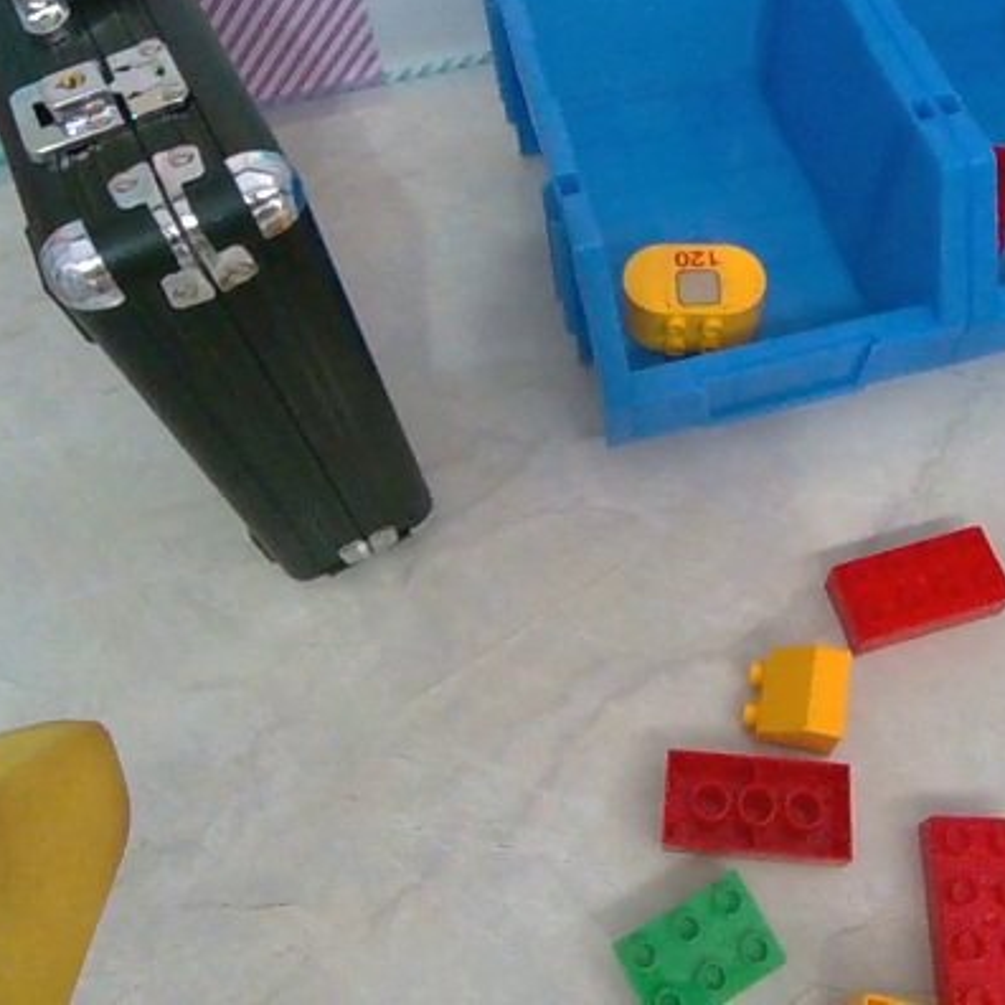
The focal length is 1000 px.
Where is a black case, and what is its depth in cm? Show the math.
Position in the image: (176, 242)
Edges: (26, 212), (260, 114)
Size in pixels = sqrt((260 - 26)^2 + (212 - 114)^2) = 254 px
Real size: about 6.1 cm
Depth = focal length * real size / size in pixels = 1000 * 6.1 / 254 = 24.0 cm
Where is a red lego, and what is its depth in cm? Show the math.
Position in the image: (780, 808)
Edges: (666, 798), (850, 814)
Size in pixels = sqrt((850 - 666)^2 + (814 - 798)^2) = 185 px
Real size: about 6.4 cm
Depth = focal length * real size / size in pixels = 1000 * 6.4 / 185 = 34.6 cm
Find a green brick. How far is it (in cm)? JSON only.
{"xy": [711, 947], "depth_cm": 32.1}
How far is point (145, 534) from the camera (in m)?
0.427
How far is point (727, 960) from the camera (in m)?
0.319
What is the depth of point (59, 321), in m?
0.491
